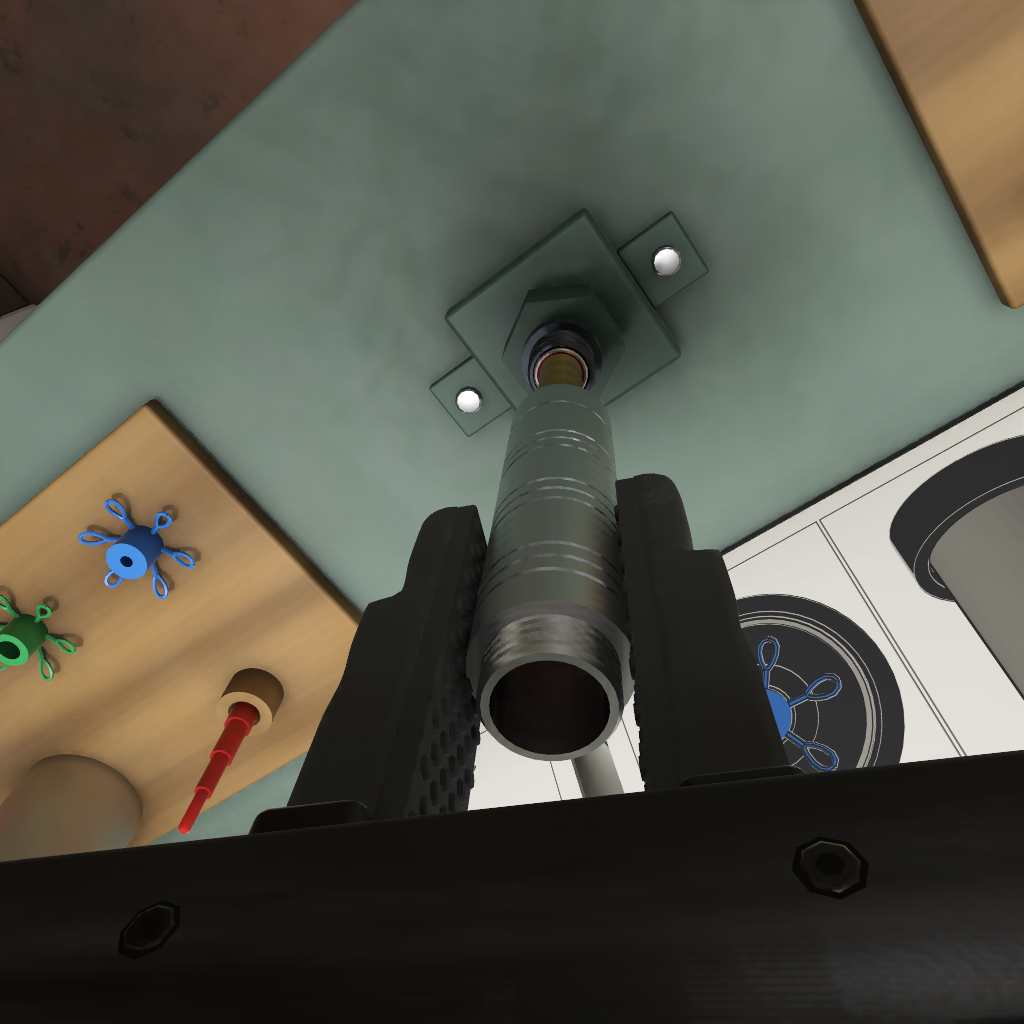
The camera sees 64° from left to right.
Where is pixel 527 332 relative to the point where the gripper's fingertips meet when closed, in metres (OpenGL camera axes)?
(-0.003, 0.062, -0.108)

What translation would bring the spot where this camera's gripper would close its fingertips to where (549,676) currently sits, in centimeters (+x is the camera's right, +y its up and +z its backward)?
(-0.2, -2.2, 1.8)

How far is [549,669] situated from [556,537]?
0.023 metres

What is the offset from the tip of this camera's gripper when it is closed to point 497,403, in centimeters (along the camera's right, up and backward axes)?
(-1.3, 4.5, -14.7)

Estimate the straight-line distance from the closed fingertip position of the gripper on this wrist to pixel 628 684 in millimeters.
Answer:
40

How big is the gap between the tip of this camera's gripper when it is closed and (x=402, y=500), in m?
0.180

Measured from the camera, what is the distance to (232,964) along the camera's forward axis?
58 mm

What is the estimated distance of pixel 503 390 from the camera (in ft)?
0.954

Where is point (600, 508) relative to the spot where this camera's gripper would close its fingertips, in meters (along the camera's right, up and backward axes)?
(0.008, 0.005, 0.009)

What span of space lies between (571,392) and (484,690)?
0.323 feet

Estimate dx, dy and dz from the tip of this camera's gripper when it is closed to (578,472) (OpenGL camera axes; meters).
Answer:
(0.004, 0.012, 0.000)

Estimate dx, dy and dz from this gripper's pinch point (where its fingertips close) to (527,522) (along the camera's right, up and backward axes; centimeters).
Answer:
(-0.5, 0.3, 1.7)

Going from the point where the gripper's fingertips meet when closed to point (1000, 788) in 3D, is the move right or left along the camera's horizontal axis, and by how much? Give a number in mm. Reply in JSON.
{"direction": "right", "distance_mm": 26}

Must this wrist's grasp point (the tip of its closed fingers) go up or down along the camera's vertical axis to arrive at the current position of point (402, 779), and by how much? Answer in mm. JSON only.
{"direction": "down", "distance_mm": 25}

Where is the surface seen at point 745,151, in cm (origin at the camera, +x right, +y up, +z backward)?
(7.5, 11.5, -26.0)

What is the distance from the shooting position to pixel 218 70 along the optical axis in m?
1.023

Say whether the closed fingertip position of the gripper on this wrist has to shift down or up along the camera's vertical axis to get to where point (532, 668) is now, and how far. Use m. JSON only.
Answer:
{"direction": "down", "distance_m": 0.021}

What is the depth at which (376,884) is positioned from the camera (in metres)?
0.062

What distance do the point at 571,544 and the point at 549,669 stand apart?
0.075ft

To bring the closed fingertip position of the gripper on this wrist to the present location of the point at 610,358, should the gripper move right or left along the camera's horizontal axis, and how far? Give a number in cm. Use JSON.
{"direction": "right", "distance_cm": 2.4}
